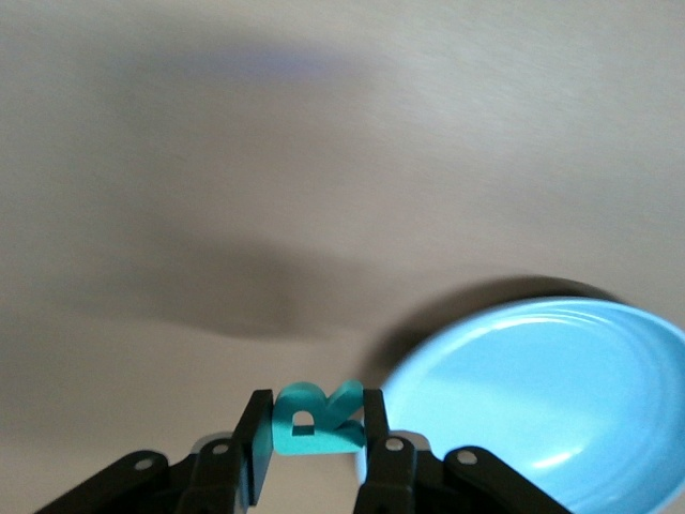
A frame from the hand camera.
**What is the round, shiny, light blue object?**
A plate or shallow dish

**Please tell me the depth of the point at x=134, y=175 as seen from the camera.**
18.8 cm

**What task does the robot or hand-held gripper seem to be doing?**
It seems to be moving a small held object, perhaps to put it on the nearby dish.

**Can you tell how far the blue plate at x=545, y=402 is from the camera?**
24.3 cm

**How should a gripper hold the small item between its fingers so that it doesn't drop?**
Firmly, from opposite sides

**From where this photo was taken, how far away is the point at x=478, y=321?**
20.1 cm

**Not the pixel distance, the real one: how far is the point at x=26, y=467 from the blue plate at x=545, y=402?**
32.4 cm

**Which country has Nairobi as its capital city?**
Nairobi is the capital city of Kenya.

